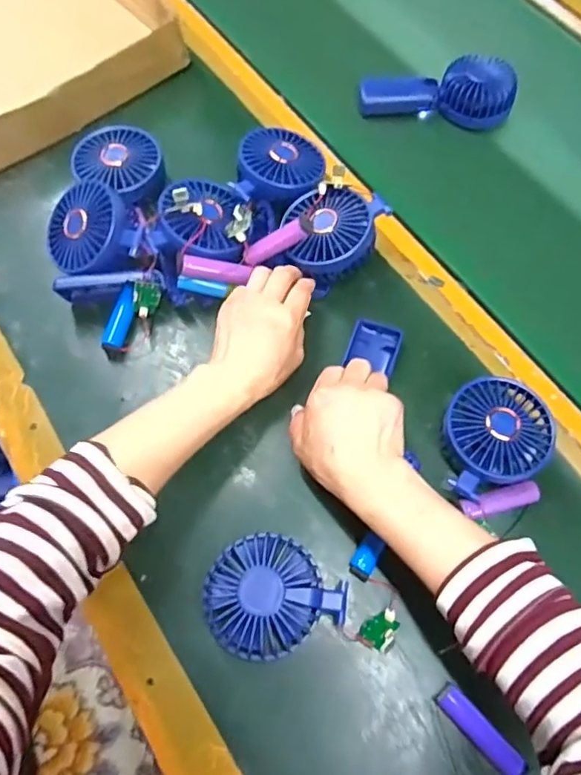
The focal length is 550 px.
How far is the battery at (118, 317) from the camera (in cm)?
49.6
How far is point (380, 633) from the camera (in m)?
0.391
